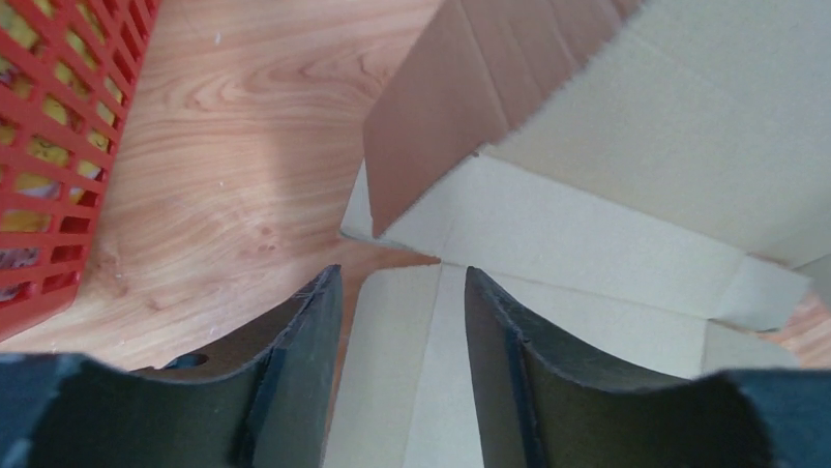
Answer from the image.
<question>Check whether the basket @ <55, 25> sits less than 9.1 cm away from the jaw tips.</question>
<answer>No</answer>
